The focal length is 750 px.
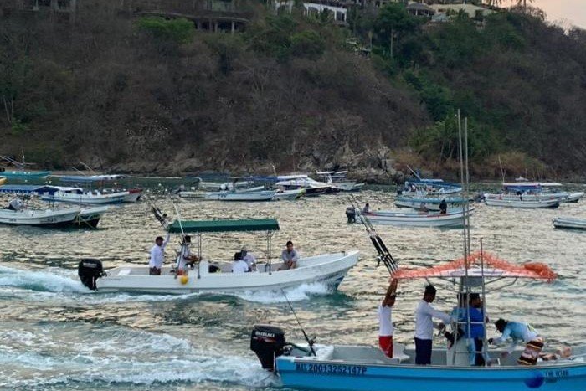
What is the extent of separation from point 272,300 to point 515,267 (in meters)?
11.8

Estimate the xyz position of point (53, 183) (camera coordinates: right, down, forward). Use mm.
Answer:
(-25243, -1239, 81381)

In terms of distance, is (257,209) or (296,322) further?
(257,209)

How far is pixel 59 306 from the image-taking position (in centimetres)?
2610

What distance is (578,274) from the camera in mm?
35592

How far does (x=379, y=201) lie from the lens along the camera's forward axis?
251ft

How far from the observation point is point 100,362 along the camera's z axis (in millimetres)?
19435

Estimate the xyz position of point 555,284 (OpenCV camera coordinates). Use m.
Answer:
(11.57, 3.92, 32.47)

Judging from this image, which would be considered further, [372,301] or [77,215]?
[77,215]

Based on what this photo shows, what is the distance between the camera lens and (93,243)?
4343 centimetres

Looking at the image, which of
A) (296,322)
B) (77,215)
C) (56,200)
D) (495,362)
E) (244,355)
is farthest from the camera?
(56,200)

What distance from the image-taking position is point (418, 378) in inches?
653

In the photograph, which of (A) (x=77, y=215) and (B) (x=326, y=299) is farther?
(A) (x=77, y=215)

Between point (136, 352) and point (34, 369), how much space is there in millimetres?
2708

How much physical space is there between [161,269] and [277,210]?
3759 centimetres

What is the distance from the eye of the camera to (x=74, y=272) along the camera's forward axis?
31646 millimetres

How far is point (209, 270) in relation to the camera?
2793 cm

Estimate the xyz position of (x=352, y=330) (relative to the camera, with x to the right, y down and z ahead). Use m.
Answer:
(1.90, 4.26, 23.70)

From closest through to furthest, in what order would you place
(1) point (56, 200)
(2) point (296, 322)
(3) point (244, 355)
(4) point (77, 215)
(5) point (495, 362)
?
(5) point (495, 362) < (3) point (244, 355) < (2) point (296, 322) < (4) point (77, 215) < (1) point (56, 200)

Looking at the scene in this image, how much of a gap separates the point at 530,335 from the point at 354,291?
1358 centimetres

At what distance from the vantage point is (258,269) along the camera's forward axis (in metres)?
28.4

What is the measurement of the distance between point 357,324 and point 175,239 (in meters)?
24.9

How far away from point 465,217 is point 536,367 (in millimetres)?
3998
